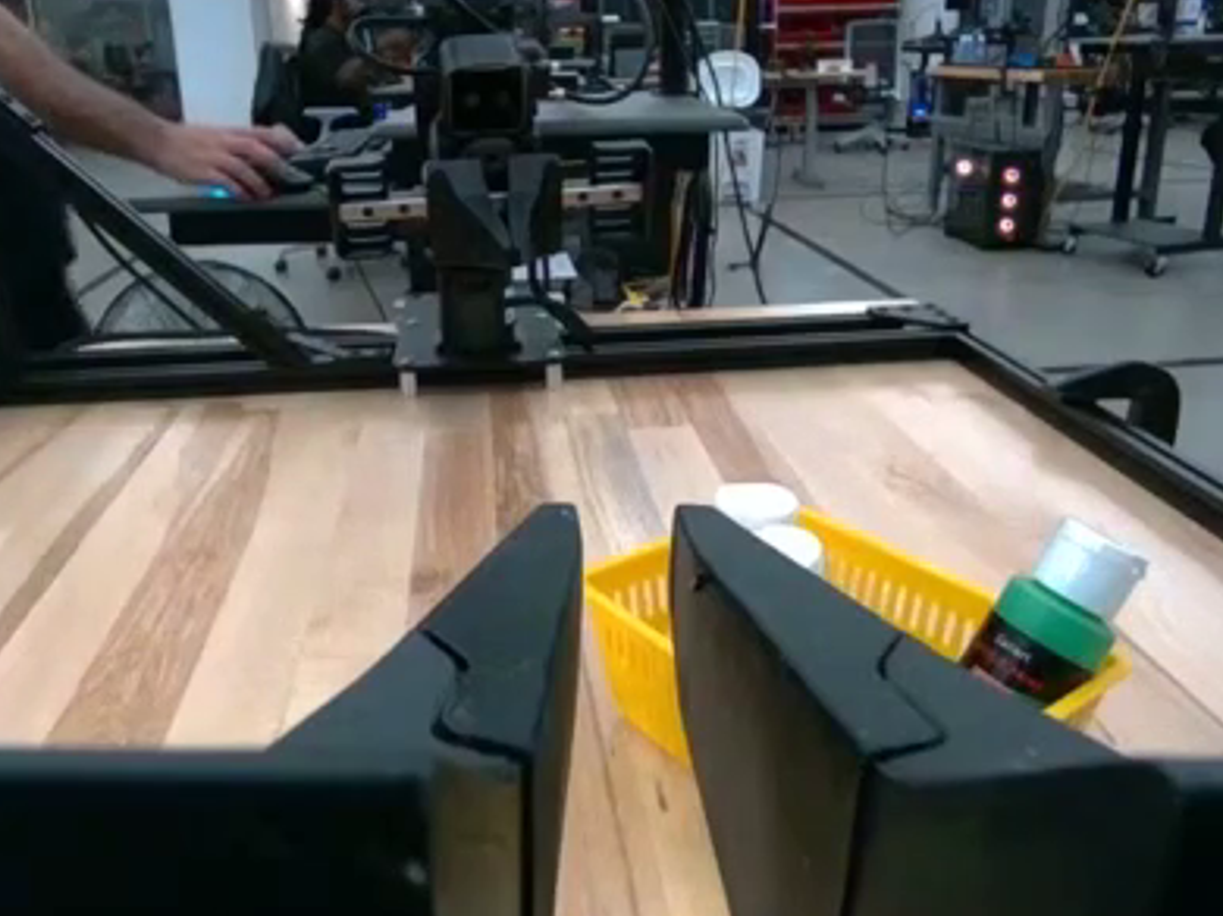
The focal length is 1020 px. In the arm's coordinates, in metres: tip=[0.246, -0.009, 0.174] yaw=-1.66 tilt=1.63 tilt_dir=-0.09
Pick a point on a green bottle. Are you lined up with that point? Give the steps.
Green bottle: pixel (1042, 644)
Where the gripper would land if it went straight down: below the image
Gap right in the image ≈ 0.139 m
Gap up in the image ≈ 0.169 m
Image right, in the arm's axes = (cos(yaw), sin(yaw)) = (cos(-1.66), sin(-1.66)) = (-0.089, -0.996)
Image up, in the arm's axes = (-sin(yaw), cos(yaw)) = (0.996, -0.089)
Move = gap right · image right + gap up · image up = 0.139 · (-0.089, -0.996) + 0.169 · (0.996, -0.089) = (0.156, -0.153) m
New position = tip + move = (0.246, -0.009) + (0.156, -0.153) = (0.402, -0.162) m
Length of the move = √(0.156² + (-0.153)²) = 0.219 m
Lined up (within 0.02 m)? 0.219 ≥ 0.02, so no
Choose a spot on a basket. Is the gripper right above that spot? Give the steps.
Basket: pixel (917, 597)
Where the gripper would land if it went straight down: below the image
Gap right in the image ≈ 0.127 m
Gap up in the image ≈ 0.236 m
Image right, in the arm's axes = (cos(yaw), sin(yaw)) = (cos(-1.66), sin(-1.66)) = (-0.089, -0.996)
Image up, in the arm's axes = (-sin(yaw), cos(yaw)) = (0.996, -0.089)
Move = gap right · image right + gap up · image up = 0.127 · (-0.089, -0.996) + 0.236 · (0.996, -0.089) = (0.224, -0.147) m
New position = tip + move = (0.246, -0.009) + (0.224, -0.147) = (0.470, -0.156) m
Length of the move = √(0.224² + (-0.147)²) = 0.268 m
Lined up (within 0.02 m)? 0.268 ≥ 0.02, so no
